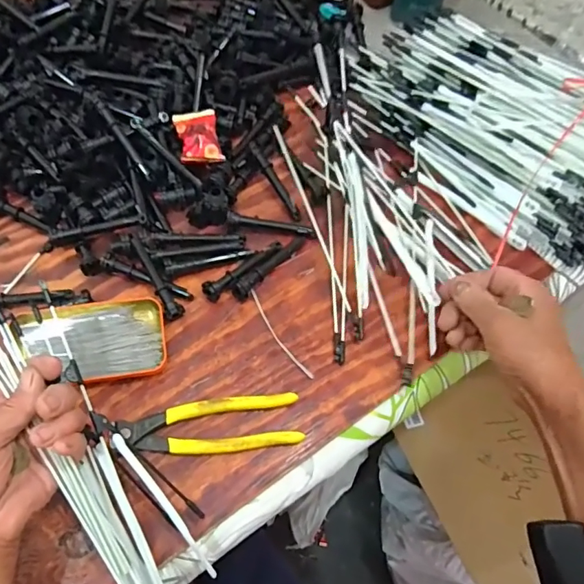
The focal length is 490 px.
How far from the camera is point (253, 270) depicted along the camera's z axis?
50.0 centimetres

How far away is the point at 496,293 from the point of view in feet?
1.496

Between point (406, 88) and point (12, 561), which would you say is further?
point (406, 88)

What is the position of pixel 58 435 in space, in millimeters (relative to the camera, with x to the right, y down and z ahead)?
(-155, 94, 293)

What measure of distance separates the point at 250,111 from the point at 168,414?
365 mm

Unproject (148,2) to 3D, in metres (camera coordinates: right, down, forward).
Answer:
(-0.189, -0.355, 0.685)

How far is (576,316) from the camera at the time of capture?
2.947 feet

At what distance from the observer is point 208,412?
414 millimetres

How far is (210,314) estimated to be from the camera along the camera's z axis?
0.483m

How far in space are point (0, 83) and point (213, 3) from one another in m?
0.302

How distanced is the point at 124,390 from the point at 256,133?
33.2cm

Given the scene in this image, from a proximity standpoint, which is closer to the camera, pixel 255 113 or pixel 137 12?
pixel 255 113

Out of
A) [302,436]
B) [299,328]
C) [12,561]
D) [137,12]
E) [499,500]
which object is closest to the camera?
[12,561]

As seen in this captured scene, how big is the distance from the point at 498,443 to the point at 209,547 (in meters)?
0.632

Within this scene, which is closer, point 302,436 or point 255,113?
point 302,436

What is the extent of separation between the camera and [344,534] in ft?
3.560

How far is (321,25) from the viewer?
71.6 cm

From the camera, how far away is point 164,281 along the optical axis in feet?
1.591

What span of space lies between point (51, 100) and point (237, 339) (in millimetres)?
358

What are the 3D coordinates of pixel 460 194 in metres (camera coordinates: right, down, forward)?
(0.171, -0.093, 0.579)

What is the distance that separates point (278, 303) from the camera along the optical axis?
0.495 metres

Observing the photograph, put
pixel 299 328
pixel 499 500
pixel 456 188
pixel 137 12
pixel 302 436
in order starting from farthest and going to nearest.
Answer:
pixel 499 500 → pixel 137 12 → pixel 456 188 → pixel 299 328 → pixel 302 436

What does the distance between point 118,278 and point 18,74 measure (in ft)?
0.991
